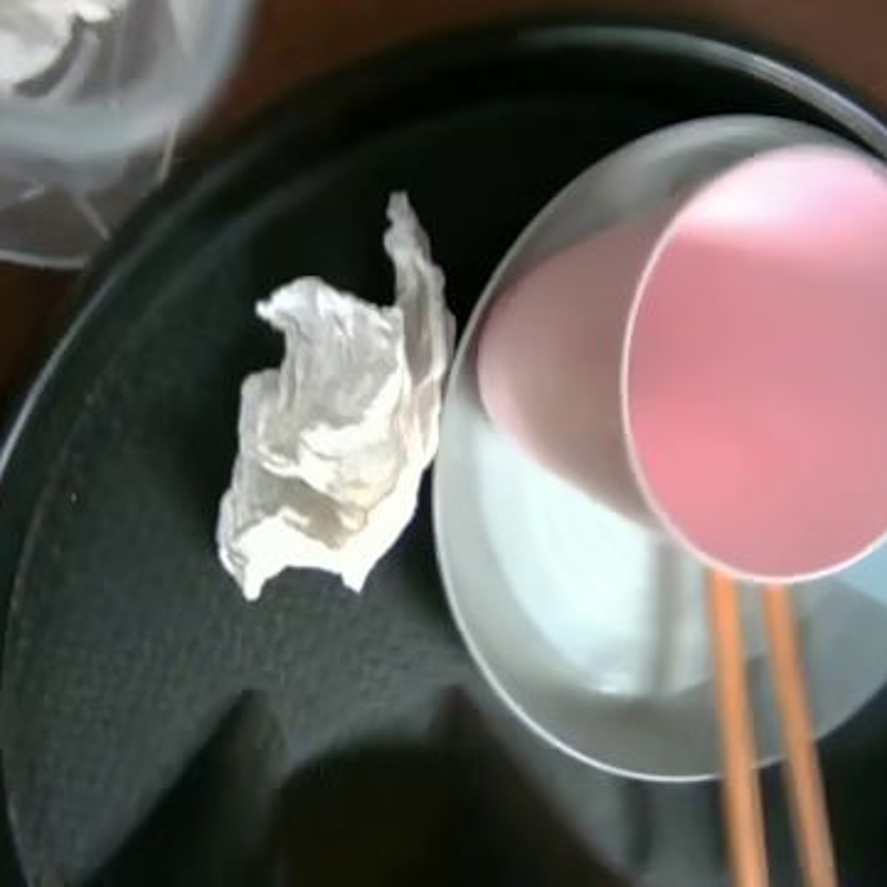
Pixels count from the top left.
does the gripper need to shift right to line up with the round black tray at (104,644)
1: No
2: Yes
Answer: 1: No
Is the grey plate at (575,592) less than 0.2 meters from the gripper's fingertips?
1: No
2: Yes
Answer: 2: Yes
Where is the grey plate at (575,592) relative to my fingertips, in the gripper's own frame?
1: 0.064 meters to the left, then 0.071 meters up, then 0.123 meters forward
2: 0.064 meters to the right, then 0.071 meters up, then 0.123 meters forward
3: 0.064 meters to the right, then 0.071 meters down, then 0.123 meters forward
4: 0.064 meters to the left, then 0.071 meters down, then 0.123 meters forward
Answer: 3: 0.064 meters to the right, then 0.071 meters down, then 0.123 meters forward
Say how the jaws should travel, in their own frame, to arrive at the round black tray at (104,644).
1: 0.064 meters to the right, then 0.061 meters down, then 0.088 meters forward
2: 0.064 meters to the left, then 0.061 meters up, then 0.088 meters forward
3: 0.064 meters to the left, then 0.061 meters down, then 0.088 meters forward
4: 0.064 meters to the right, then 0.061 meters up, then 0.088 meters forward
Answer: 3: 0.064 meters to the left, then 0.061 meters down, then 0.088 meters forward
